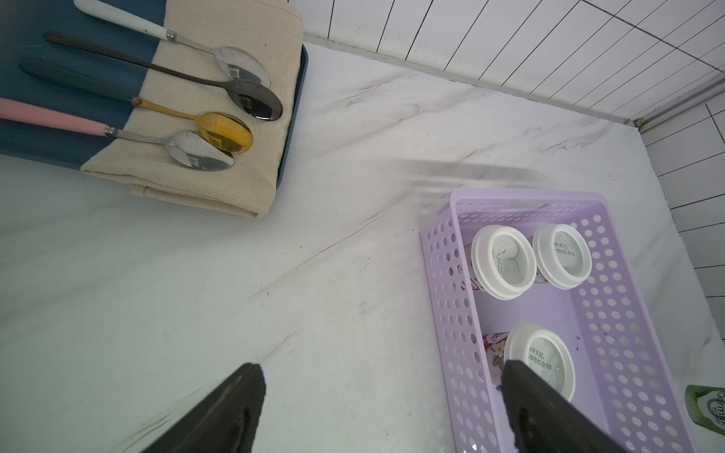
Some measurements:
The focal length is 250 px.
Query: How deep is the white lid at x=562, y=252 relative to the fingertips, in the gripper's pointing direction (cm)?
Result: About 19.1 centimeters.
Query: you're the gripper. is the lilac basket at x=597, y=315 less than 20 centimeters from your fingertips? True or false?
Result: False.
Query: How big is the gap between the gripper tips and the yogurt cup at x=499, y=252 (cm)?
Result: My estimate: 21.9 centimeters.
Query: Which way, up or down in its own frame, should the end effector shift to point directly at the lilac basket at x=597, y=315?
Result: Move down.
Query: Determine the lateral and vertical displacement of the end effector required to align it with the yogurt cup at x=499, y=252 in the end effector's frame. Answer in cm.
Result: Shift 13.2 centimeters right and 5.5 centimeters down.
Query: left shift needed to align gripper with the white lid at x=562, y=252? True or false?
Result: False.
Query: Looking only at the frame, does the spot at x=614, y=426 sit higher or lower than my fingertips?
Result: In the frame, the spot at x=614, y=426 appears lower than the fingertips.
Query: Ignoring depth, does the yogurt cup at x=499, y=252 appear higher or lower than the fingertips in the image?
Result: The yogurt cup at x=499, y=252 is higher in the image.
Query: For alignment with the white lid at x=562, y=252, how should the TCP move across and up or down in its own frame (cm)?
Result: Go 22.1 centimeters right and 7.1 centimeters down.
